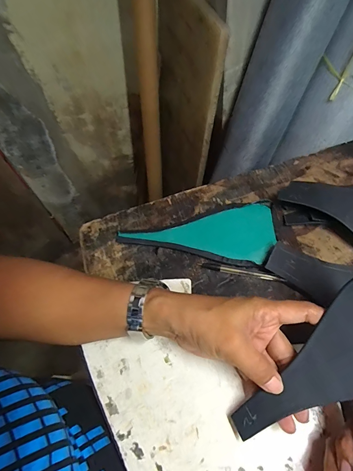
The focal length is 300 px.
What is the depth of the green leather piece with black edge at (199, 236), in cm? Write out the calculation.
Edge pixels: (118, 240), (270, 208)
Physical size ≈ 20.7 cm
Apparent size = √((270 − 118)² + (240 − 208)²) = 155 px
Depth = focal length × physical size ÷ apparent size = 300 × 20.7 ÷ 155 = 40.1 cm
